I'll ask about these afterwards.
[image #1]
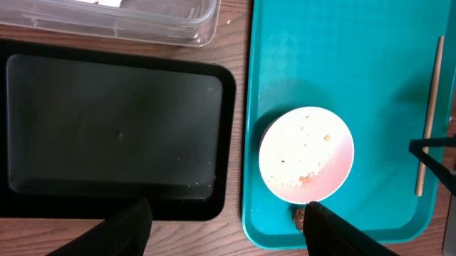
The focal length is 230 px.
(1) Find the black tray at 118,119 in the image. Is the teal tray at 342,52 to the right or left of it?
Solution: right
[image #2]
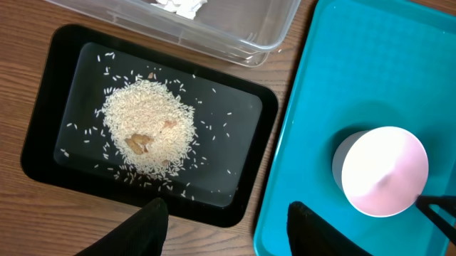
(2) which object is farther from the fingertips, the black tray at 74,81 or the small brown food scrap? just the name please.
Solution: black tray
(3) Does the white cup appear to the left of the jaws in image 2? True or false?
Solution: False.
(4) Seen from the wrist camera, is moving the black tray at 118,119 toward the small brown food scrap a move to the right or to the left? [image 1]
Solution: right
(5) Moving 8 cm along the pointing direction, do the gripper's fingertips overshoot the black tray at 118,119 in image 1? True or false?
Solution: False.
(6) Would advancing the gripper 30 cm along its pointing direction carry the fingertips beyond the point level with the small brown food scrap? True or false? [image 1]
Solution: True.
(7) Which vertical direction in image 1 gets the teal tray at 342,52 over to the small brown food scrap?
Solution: down
